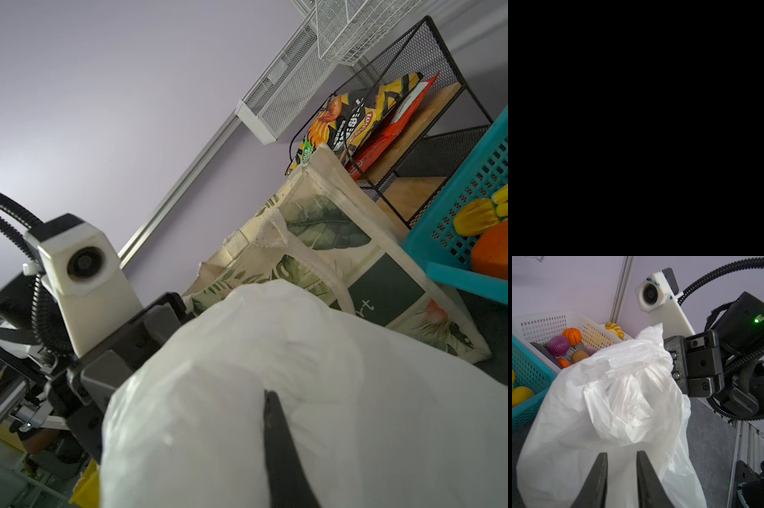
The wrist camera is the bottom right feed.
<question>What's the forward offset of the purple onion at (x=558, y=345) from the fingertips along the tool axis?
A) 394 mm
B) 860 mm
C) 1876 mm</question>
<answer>A) 394 mm</answer>
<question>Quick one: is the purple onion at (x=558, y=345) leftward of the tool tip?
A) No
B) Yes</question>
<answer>B) Yes</answer>
